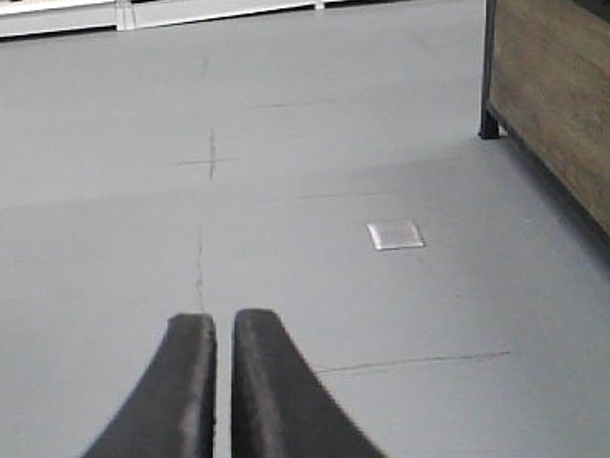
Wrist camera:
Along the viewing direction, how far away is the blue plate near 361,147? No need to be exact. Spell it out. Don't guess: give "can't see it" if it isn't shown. can't see it
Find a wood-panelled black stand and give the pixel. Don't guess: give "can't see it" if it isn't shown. 595,99
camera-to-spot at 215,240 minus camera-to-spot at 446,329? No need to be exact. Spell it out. Thirty-five centimetres.
